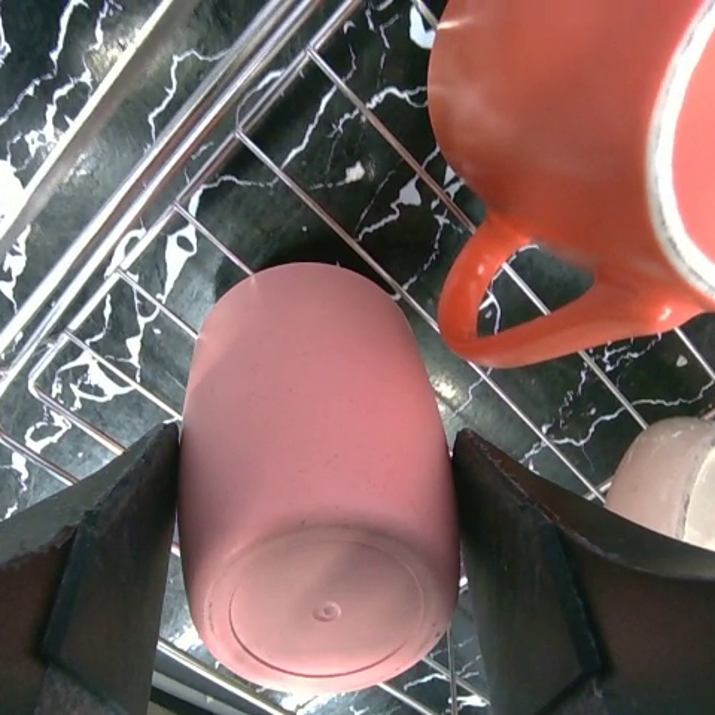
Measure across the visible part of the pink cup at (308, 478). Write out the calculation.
True size ≈ 5.9 cm
Endpoints: (180, 478), (450, 478)
Size in the image = 450 − 180 = 270 px
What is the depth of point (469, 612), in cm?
30.8
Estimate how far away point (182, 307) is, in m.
0.224
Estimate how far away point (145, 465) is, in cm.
11.1
